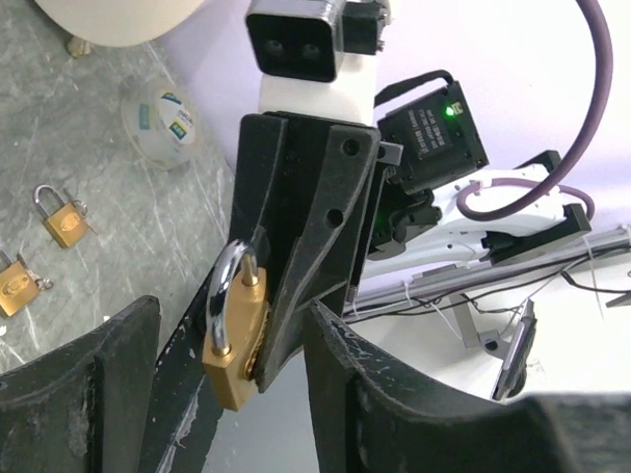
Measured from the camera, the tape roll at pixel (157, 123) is 54.8 centimetres away.
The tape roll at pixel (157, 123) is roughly 9.3 centimetres across.
